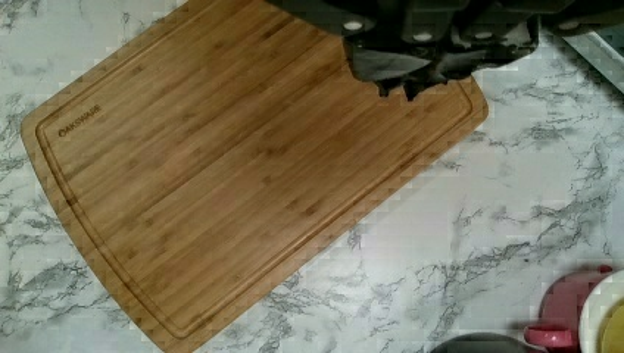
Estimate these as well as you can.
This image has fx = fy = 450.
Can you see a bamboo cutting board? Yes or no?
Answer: Yes.
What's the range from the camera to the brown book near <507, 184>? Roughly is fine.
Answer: No brown book visible.
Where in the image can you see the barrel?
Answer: No barrel in view.
